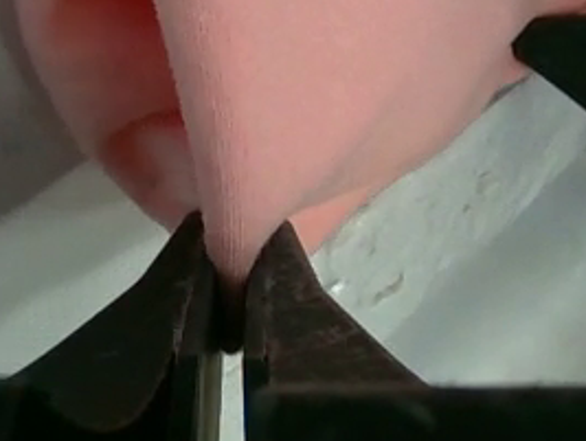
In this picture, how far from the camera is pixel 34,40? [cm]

It's 13.1 cm away.

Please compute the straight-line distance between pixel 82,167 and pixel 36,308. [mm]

Around 30 mm.

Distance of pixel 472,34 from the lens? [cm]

Maybe 23.5 cm.

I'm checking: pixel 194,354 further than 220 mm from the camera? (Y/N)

N

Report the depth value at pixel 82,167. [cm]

I'd estimate 16.1 cm.

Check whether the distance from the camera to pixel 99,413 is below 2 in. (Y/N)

N

